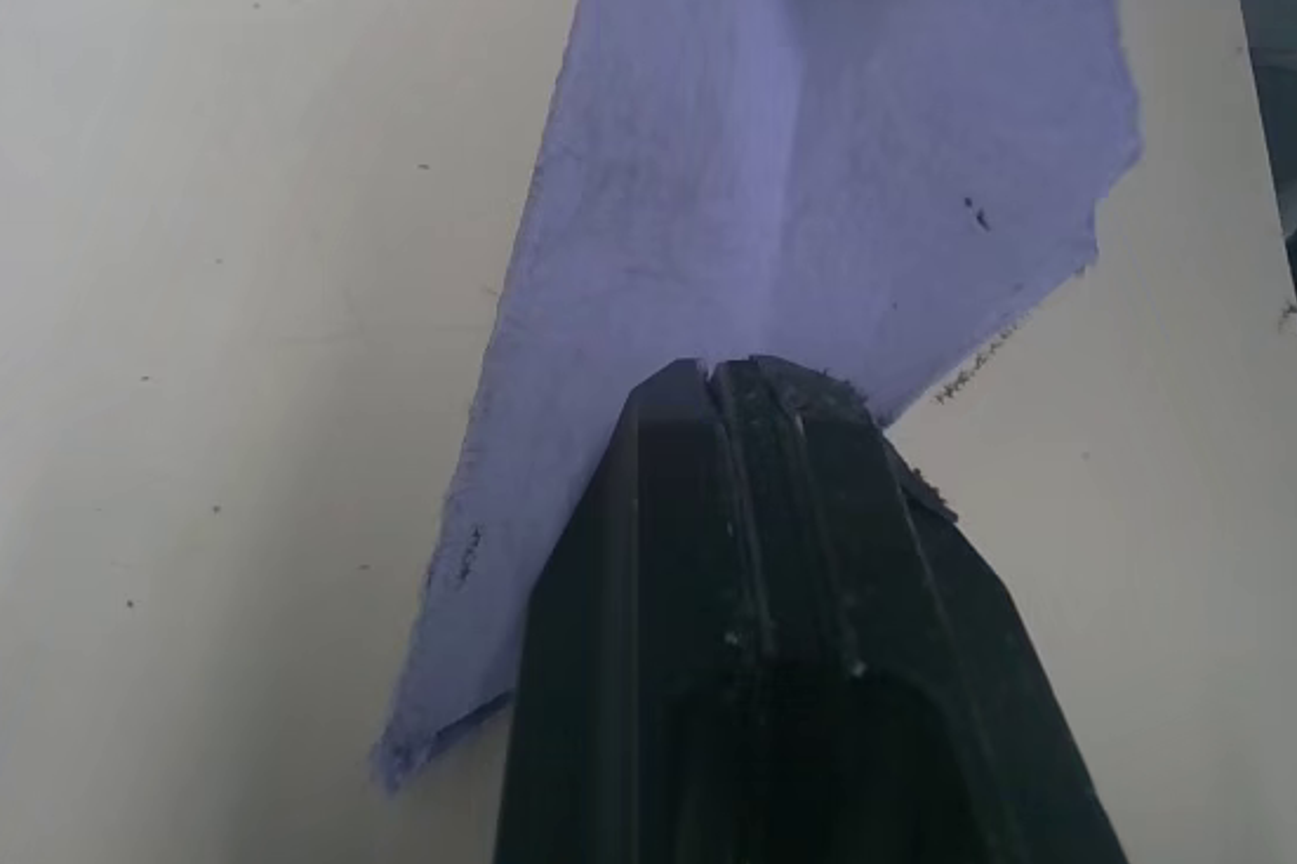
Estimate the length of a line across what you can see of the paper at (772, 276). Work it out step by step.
Actual size: about 5.5 cm
Edge pixels: (526, 211), (990, 334)
Apparent size = sqrt((990 - 526)^2 + (334 - 211)^2) = 480 px
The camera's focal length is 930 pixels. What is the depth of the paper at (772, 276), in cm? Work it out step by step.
Depth = focal length * actual size / apparent size = 930 * 5.5 / 480 = 10.7 cm
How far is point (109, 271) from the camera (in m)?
0.115
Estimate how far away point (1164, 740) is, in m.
0.093
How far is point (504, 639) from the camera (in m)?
0.086
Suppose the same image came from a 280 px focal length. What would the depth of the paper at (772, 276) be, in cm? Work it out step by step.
Depth = focal length * actual size / apparent size = 280 * 5.5 / 480 = 3.2 cm
